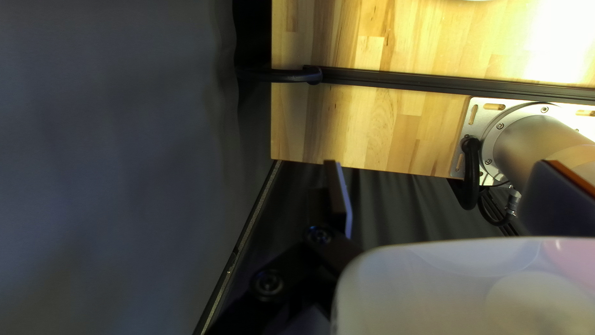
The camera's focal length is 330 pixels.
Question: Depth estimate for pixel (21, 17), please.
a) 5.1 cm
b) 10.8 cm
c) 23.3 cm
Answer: c

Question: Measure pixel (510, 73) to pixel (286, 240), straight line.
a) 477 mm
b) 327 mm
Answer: a

